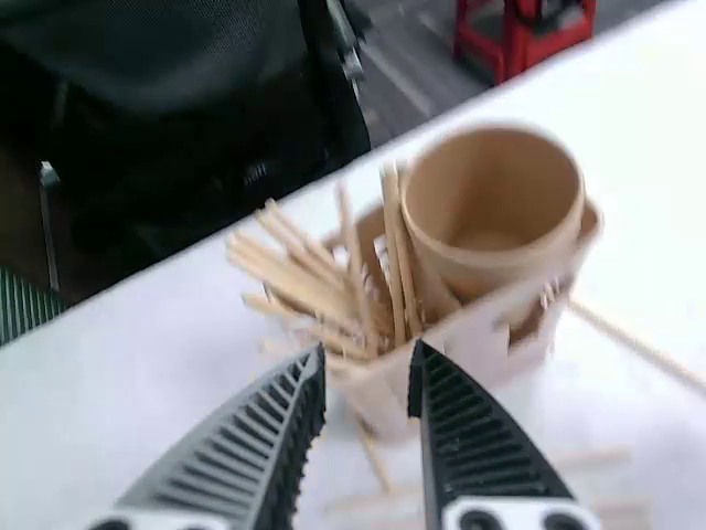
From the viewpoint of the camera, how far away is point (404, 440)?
311 millimetres

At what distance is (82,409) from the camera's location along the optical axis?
0.36 metres

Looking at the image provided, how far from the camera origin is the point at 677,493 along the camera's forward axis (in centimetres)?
27.8

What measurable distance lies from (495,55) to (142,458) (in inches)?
53.75

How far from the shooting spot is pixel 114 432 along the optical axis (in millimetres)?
347

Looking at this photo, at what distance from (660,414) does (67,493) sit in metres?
0.38

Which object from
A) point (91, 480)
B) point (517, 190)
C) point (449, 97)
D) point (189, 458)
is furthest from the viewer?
point (449, 97)

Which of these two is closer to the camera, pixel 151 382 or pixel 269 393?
pixel 269 393

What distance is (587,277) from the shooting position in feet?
1.09

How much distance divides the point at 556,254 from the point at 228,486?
16.1 cm

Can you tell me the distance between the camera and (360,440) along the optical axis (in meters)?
0.32

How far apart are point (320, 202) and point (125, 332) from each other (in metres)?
0.18

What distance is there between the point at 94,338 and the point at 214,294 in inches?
3.80

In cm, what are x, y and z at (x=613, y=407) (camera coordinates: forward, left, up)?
(30.0, -16.2, -8.9)

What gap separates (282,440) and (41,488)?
33.7 centimetres

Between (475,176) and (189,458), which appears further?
(475,176)

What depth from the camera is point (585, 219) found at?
0.21m

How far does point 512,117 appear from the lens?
39.0 centimetres

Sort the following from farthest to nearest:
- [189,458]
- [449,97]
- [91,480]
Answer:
[449,97], [91,480], [189,458]

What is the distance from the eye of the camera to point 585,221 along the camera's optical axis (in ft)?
0.70

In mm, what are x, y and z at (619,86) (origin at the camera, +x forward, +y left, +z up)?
(387, -214, 132)

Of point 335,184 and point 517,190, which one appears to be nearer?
point 517,190

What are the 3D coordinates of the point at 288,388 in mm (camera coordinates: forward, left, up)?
(109, 11, -28)
